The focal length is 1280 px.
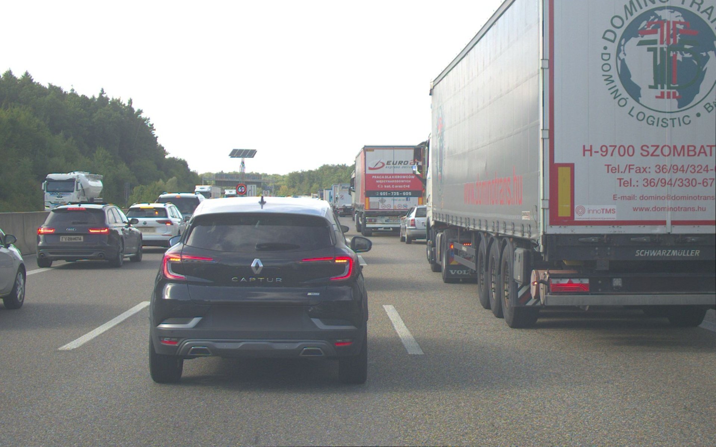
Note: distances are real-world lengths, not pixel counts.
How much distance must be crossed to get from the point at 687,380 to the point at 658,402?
4.22ft

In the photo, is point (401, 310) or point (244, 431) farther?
point (401, 310)

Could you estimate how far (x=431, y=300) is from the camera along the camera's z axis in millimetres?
19736

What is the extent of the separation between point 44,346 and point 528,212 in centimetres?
519

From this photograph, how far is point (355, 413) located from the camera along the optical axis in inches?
366

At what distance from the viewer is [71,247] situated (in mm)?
27826

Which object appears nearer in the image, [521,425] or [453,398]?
[521,425]

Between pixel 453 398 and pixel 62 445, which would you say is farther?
pixel 453 398

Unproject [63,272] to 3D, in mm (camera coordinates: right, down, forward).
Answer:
(-6059, 1096, 26476)

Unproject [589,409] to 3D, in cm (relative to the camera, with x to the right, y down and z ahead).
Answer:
(174, 141, 952)

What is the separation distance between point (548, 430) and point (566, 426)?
10.0 inches

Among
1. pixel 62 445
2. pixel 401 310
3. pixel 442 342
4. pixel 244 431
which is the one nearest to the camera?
pixel 62 445

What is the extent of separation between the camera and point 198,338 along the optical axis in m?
9.85

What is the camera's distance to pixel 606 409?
9.59m

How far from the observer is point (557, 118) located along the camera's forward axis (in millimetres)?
12482

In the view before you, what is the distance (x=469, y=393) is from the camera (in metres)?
10.3

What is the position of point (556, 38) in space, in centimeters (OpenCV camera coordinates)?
(195, -175, 1246)

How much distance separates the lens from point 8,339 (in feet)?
45.9

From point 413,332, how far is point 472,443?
6888mm

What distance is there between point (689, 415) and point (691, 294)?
3607mm

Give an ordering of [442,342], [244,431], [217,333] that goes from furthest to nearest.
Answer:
[442,342], [217,333], [244,431]

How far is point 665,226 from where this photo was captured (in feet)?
41.1

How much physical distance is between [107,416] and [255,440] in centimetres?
139
